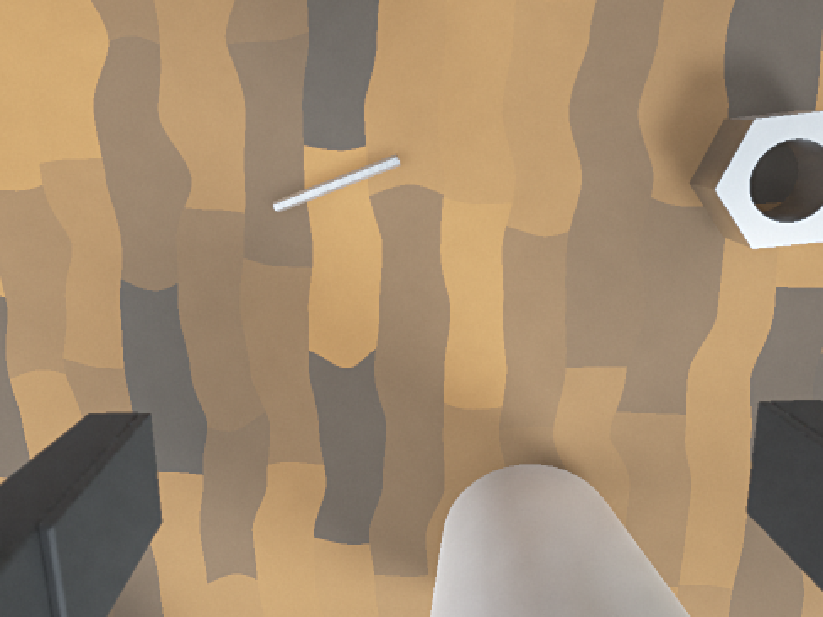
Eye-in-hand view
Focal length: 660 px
My camera shows the cup @ (555,599); should I move up or down in this frame to point straight at it?
Options: down | up
down
Should the TCP slide left or right to align with the nut @ (812,193)?
Options: right | left
right
How far must the jaws travel forward to reach the level of the nut @ (812,193)?
Options: 0.007 m | 0.032 m | 0.070 m | 0.015 m
0.070 m
do i go right to grab the cup @ (555,599)?
Options: No | Yes
Yes
What up/down adjustment of the end effector, in its own frame, centers it on the driver bit @ (336,182)?
Options: 0.042 m down | 0.042 m up
0.042 m up
Sideways distance, fingertips to the driver bit @ (336,182)?
Options: 0.025 m to the left | 0.025 m to the right
0.025 m to the left
How far left or right should I steer the arm to line up with the spot at pixel (415,112)? Measure in meters.
0.003 m to the left
